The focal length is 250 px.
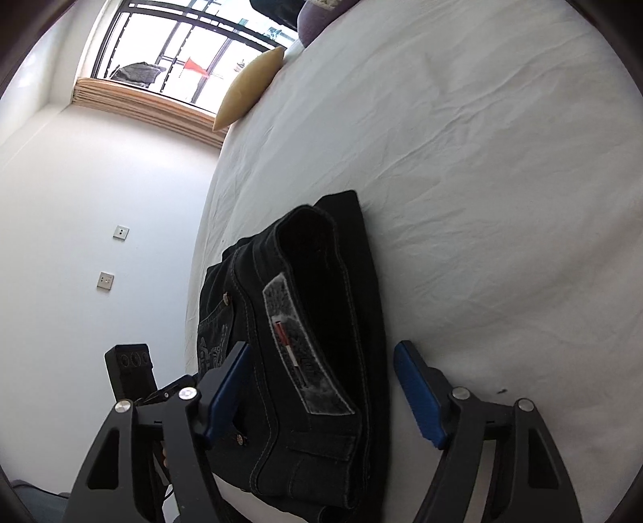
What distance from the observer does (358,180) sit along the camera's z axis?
176 mm

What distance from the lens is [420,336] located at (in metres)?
0.105

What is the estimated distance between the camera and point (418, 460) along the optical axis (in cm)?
8.5

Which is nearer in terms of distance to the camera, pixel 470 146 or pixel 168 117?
pixel 470 146

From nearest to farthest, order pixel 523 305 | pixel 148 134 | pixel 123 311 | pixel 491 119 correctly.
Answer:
pixel 523 305, pixel 491 119, pixel 123 311, pixel 148 134

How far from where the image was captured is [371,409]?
0.352 ft

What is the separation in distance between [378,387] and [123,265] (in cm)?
168.8

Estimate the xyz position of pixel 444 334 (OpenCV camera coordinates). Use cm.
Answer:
(5.2, 2.5, 9.6)

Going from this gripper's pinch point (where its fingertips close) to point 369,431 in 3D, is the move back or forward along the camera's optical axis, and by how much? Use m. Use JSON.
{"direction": "back", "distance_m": 0.026}

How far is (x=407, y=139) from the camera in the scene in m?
0.147

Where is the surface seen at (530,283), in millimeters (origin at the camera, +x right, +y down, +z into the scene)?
(81, 3, 71)

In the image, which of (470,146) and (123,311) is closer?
(470,146)

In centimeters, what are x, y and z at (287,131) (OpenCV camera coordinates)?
(-6.0, -24.6, 36.8)

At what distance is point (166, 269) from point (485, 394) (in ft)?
5.699

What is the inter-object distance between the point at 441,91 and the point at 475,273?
145mm

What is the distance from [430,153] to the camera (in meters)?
0.128

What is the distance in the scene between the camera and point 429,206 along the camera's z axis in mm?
120

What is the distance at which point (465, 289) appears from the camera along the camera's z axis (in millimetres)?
94

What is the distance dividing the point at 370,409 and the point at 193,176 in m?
2.384

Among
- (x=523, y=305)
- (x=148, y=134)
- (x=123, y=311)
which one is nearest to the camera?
(x=523, y=305)

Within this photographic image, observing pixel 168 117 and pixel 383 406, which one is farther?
pixel 168 117

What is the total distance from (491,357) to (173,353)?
1539 millimetres

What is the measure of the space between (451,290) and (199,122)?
2811mm

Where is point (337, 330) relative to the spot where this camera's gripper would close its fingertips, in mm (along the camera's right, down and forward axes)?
(7, -8, 2)

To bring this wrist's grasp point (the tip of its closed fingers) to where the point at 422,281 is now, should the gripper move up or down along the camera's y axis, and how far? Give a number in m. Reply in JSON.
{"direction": "up", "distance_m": 0.035}

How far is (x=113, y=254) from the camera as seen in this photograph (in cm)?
116.9

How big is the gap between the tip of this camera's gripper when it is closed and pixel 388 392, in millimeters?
42
